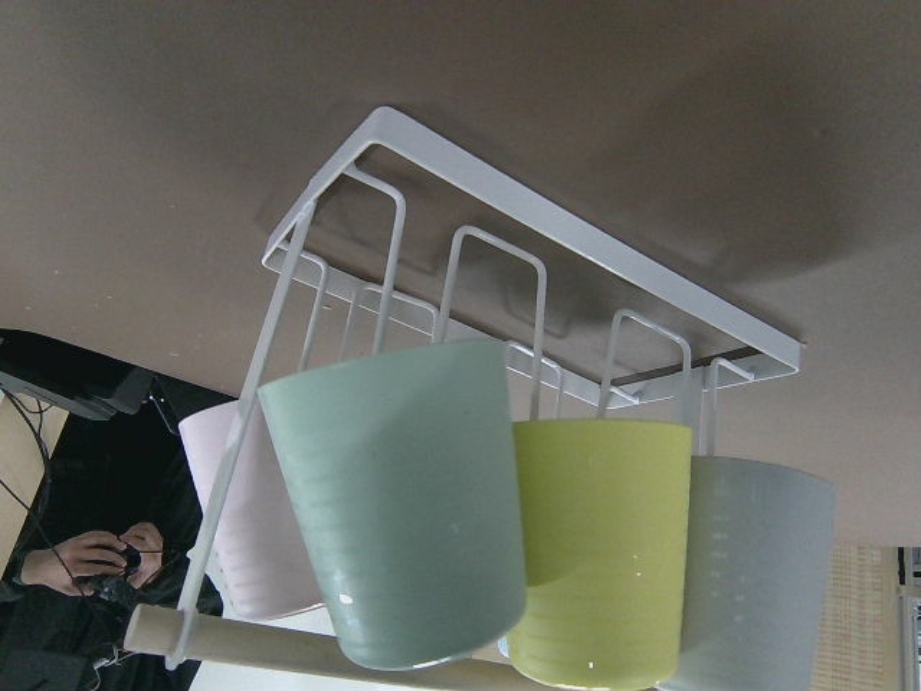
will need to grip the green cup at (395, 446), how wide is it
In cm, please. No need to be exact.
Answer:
Around 6 cm, I'd say.
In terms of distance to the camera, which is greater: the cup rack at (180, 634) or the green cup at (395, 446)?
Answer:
I'd go with the cup rack.
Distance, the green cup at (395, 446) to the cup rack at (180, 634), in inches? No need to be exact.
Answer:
Roughly 4 in.
